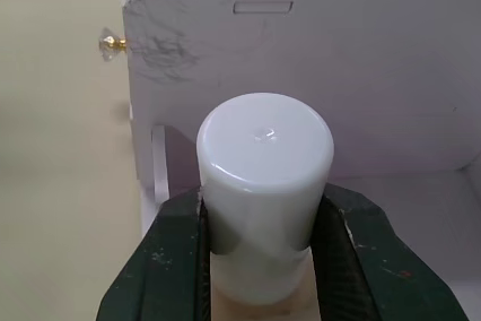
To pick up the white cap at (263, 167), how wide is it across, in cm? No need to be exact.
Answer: The real width of the white cap at (263, 167) is roughly 2 cm.
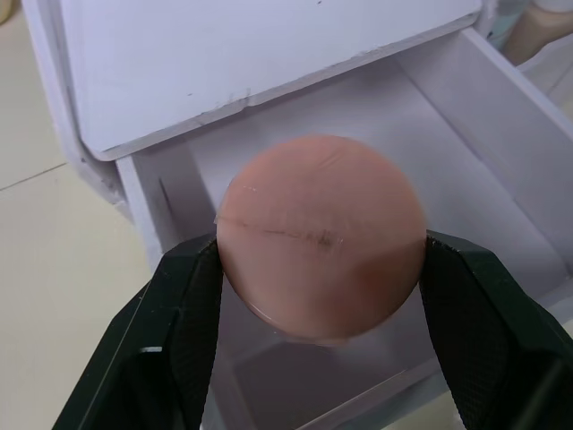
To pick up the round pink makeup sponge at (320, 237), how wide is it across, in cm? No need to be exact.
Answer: The real width of the round pink makeup sponge at (320, 237) is roughly 6 cm.
